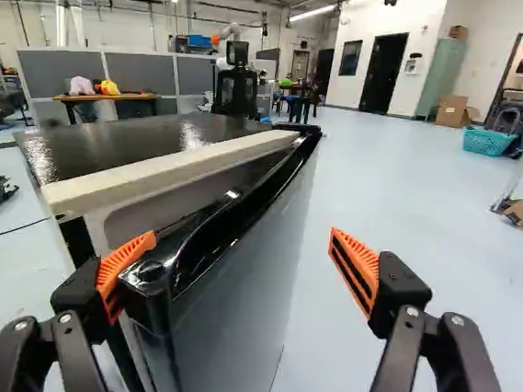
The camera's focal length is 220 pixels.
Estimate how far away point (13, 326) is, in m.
0.096
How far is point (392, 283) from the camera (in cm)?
11.2
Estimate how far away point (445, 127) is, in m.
4.935
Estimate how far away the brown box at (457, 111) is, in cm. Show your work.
Real size ≈ 87.3 cm
Opposite edges: (438, 108), (478, 115)
Size in pixels = √((478 − 438)² + (115 − 108)²) = 41 px
Distance from the camera = focal length × real size / size in pixels = 220 × 87.3 / 41 = 468.4 cm
